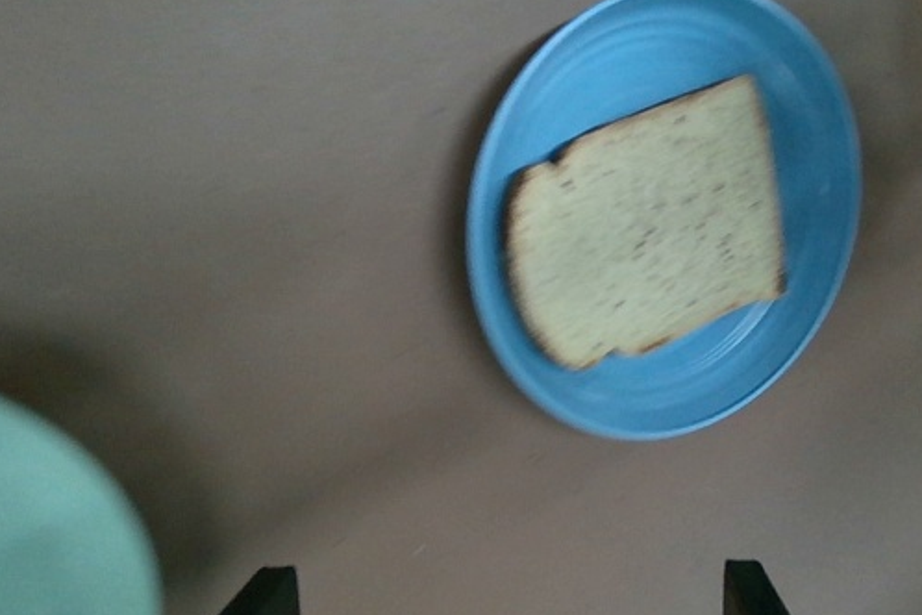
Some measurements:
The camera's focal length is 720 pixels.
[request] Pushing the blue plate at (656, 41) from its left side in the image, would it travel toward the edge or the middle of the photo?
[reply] the edge
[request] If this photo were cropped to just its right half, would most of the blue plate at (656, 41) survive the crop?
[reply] yes
